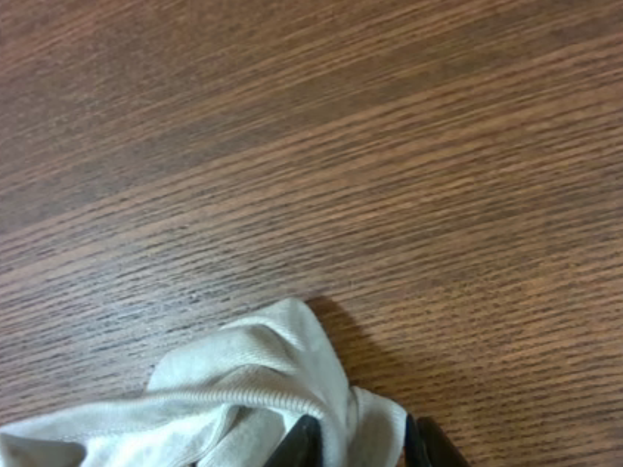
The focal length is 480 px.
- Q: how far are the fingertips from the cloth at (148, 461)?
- About 66 mm.
